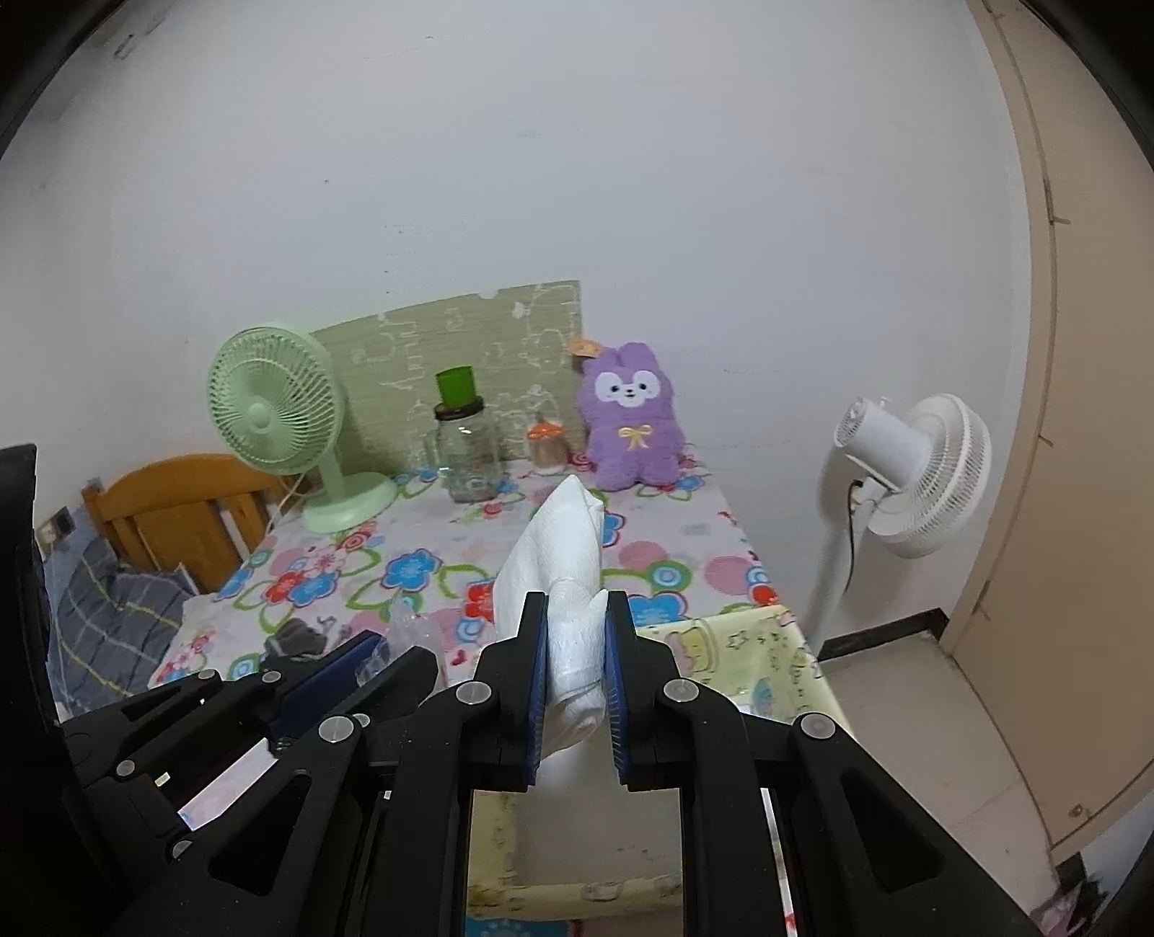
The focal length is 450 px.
- If x-coordinates increased from the right edge toward the left edge, would the green desk fan near (274, 385) have a lower x-coordinate than the green lid near (459, 391)?
- No
- With only rightward moves allowed in the camera's view, which of the white floor fan near (927, 460) or the purple plush bunny near (627, 395) should be moved to close the gap between them?
- The purple plush bunny
- When shrinking the frame from the left edge only, which survives the crop longest, the white floor fan near (927, 460) or the green desk fan near (274, 385)?
- The white floor fan
